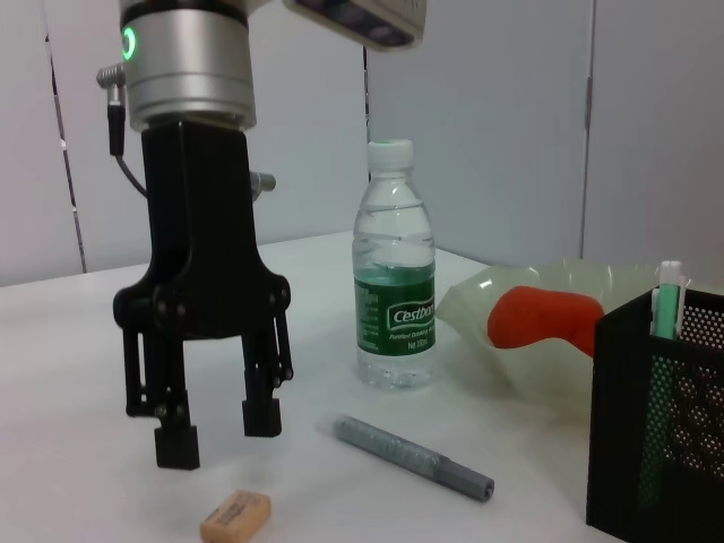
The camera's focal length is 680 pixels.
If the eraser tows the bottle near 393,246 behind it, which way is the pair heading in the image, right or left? left
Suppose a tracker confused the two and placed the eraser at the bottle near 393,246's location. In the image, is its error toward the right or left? right
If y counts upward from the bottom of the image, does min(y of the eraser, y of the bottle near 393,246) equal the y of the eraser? yes
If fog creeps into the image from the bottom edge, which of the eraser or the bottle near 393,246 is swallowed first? the eraser
